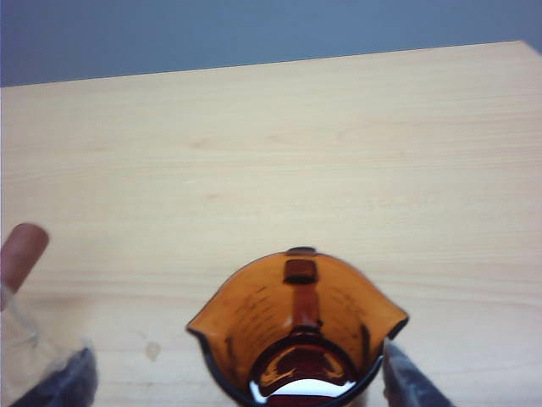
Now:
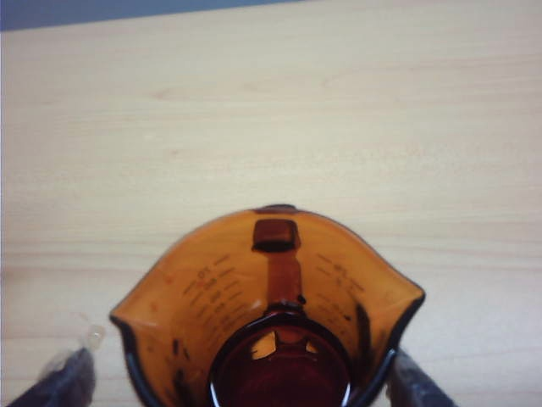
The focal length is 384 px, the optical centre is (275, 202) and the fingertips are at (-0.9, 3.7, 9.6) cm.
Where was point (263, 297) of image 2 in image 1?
[290, 319]
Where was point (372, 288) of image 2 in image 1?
[372, 313]
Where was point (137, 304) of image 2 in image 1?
[205, 320]
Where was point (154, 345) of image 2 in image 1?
[217, 349]
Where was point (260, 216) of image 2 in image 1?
[289, 257]
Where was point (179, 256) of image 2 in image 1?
[233, 286]
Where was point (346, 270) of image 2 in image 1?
[354, 298]
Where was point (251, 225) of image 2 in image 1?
[283, 263]
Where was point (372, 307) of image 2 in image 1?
[371, 327]
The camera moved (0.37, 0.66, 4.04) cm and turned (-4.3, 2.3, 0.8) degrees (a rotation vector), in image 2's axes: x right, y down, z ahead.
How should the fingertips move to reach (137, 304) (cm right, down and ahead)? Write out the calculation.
Match in image 1: (205, 320)
Lens distortion: small
Without the rotation = (205, 320) rotated by (4.3, -2.3, -0.8) degrees = (192, 291)
Disparity in x = 192 - 137 = 55 px
Pixels from centre = 192 - 275 = -83 px
Depth = (focal length * move right - pixels from centre * move ahead) / disparity = (384 * 0.37 - (-83) * 4.04) / 55 = (142.08 - (-335.32)) / 55 = 477.4 / 55 = 8.7 cm
Right of the camera = (x - centre x) * depth / focal length = (137 - 275) * 8.7 / 384 = -3.1 cm
Down from the camera = (y - centre y) * depth / focal length = (304 - 202) * 8.7 / 384 = 2.3 cm
From the fingertips = (right, down, depth) - fingertips = (-3.1, 2.3, 8.7) - (-0.9, 3.7, 9.6) = (-2.2, -1.4, -0.9) cm
Between the fingers? maybe
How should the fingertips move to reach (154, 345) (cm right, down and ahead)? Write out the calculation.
Match in image 1: (217, 349)
Lens distortion: small
Without the rotation = (217, 349) rotated by (4.3, -2.3, -0.8) degrees = (205, 319)
Disparity in x = 205 - 154 = 51 px
Pixels from centre = 205 - 275 = -70 px
Depth = (focal length * move right - pixels from centre * move ahead) / disparity = (384 * 0.37 - (-70) * 4.04) / 51 = (142.08 - (-282.8)) / 51 = 424.88 / 51 = 8.3 cm
Right of the camera = (x - centre x) * depth / focal length = (154 - 275) * 8.3 / 384 = -2.6 cm
Down from the camera = (y - centre y) * depth / focal length = (345 - 202) * 8.3 / 384 = 3.1 cm
From the fingertips = (right, down, depth) - fingertips = (-2.6, 3.1, 8.3) - (-0.9, 3.7, 9.6) = (-1.7, -0.6, -1.3) cm
Between the fingers? maybe
